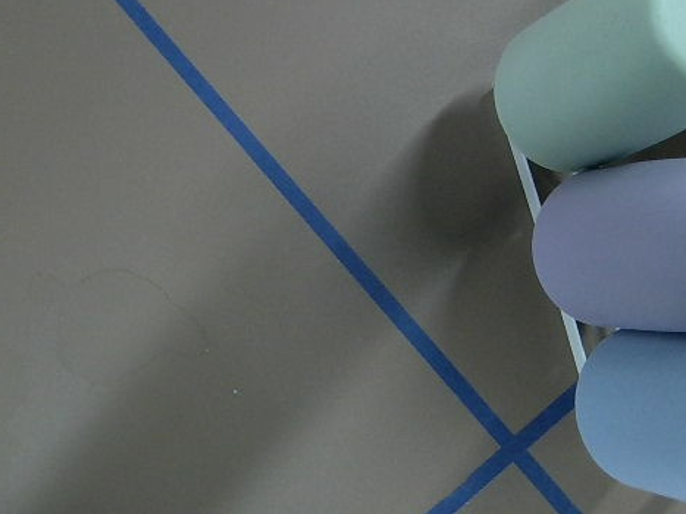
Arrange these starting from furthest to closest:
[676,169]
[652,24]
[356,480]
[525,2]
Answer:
[525,2] → [356,480] → [676,169] → [652,24]

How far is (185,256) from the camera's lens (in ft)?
1.260

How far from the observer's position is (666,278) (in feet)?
0.865

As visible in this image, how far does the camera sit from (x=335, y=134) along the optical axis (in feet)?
1.290

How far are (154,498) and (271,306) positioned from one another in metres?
0.124

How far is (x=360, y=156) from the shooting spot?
39.3 cm

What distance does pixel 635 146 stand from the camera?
0.991 ft

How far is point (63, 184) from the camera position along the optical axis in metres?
0.385

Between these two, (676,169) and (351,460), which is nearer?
(676,169)

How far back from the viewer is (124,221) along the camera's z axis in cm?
38.4

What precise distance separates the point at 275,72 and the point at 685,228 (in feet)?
0.783

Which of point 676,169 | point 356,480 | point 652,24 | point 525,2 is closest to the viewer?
point 652,24

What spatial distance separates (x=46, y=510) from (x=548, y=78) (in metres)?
0.341

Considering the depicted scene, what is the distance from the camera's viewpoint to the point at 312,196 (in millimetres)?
390

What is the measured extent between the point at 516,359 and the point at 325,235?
12.8 cm

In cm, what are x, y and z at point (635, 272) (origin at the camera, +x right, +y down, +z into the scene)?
(11.7, 0.6, 27.6)

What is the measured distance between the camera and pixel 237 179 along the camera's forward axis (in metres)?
0.389

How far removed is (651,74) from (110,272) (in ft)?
0.943

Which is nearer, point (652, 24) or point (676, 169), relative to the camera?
point (652, 24)

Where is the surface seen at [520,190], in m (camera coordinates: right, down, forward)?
(0.102, -0.039, 0.395)

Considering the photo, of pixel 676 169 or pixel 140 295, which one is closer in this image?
pixel 676 169

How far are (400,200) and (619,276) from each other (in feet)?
0.459

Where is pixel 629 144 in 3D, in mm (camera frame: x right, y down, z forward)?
(124, -49, 300)
